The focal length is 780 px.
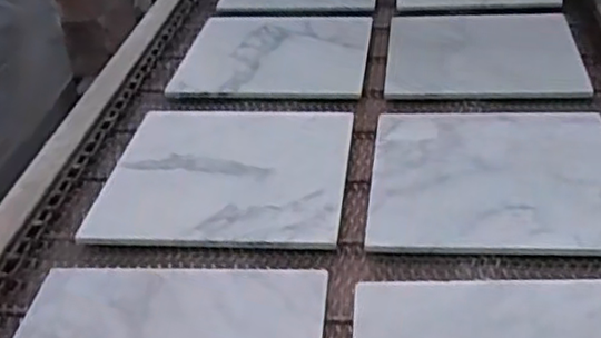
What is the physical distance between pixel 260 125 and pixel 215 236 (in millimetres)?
247

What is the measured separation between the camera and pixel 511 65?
120.3 centimetres

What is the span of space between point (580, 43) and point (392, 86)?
0.320m

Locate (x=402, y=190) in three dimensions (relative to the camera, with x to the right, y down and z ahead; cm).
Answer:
(12.2, 2.6, 92.6)

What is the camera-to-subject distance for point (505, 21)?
4.392 feet

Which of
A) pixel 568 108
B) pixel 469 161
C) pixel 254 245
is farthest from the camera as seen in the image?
pixel 568 108

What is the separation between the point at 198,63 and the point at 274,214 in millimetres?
446

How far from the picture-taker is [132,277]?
2.711ft

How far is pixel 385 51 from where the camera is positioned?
127.1 centimetres

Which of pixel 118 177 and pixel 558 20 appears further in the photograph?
pixel 558 20

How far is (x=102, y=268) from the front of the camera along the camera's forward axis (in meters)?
0.837

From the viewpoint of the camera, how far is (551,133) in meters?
0.998

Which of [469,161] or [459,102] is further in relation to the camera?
[459,102]

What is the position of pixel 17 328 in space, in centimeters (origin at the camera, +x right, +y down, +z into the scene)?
(-28.3, 16.0, 78.9)

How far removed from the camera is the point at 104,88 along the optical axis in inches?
48.87

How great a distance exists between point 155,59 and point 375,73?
0.368 meters

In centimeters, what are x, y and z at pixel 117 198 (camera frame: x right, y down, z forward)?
(-22.2, 3.6, 95.6)

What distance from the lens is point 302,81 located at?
120.3cm

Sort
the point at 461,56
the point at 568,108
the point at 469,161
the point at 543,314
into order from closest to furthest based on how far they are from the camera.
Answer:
the point at 543,314 → the point at 469,161 → the point at 568,108 → the point at 461,56

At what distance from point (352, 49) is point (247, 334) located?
0.654 m

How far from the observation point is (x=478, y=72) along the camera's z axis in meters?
1.195

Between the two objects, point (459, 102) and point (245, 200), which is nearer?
point (245, 200)

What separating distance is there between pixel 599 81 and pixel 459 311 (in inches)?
21.63
